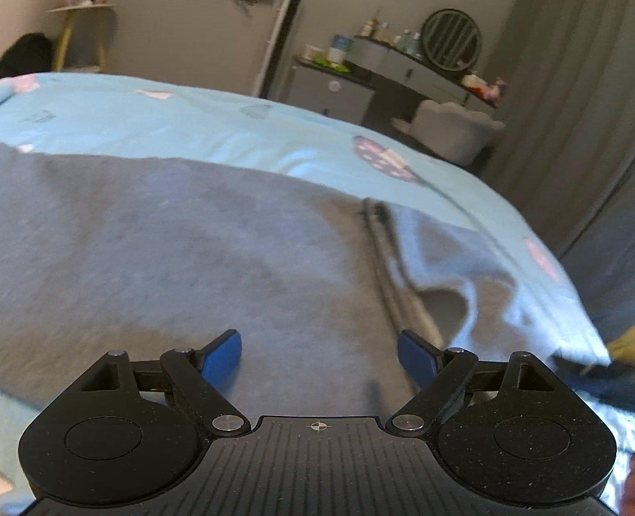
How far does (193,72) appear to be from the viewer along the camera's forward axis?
1.428 metres

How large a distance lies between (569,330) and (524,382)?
43.0 centimetres

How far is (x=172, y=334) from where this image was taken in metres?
0.167

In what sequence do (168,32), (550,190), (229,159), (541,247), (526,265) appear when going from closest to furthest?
(229,159), (526,265), (541,247), (550,190), (168,32)

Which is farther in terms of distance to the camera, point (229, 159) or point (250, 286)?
point (229, 159)

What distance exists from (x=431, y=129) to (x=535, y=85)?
0.731 metres

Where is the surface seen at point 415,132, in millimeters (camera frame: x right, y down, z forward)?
(475, -609, 1348)

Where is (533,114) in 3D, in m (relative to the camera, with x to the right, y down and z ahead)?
(1.119, -0.753, 1.165)

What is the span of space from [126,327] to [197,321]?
47mm

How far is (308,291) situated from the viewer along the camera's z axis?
23.1 centimetres

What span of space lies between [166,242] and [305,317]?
0.391 feet

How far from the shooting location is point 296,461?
0.049 meters

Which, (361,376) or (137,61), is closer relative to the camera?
(361,376)

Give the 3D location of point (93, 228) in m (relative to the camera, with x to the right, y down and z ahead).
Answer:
(-0.177, -0.024, 0.194)

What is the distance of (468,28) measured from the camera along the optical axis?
1316 millimetres

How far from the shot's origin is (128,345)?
149 mm

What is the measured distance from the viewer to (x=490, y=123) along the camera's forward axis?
116.2 cm

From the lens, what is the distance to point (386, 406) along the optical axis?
0.176 meters

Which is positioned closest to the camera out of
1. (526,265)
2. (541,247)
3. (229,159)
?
(229,159)

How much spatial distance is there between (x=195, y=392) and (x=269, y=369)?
0.108m

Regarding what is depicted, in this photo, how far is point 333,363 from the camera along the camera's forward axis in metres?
0.191

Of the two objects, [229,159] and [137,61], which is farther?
[137,61]

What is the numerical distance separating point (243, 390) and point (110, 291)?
0.109 m
